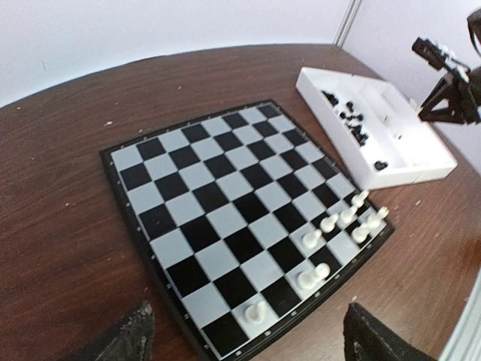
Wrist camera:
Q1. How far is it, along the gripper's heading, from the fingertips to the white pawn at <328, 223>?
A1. Approximately 6.7 in.

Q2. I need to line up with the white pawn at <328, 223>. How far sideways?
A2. Right 3.4 in.

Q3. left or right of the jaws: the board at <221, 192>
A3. Left.

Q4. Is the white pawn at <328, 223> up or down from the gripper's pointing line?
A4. Down.

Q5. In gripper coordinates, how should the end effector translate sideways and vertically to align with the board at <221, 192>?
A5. Left 1.3 in, then down 1.3 in.

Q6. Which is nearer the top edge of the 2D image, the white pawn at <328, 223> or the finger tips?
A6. The white pawn at <328, 223>.

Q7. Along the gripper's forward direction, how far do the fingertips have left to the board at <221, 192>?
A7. Approximately 7.4 in.

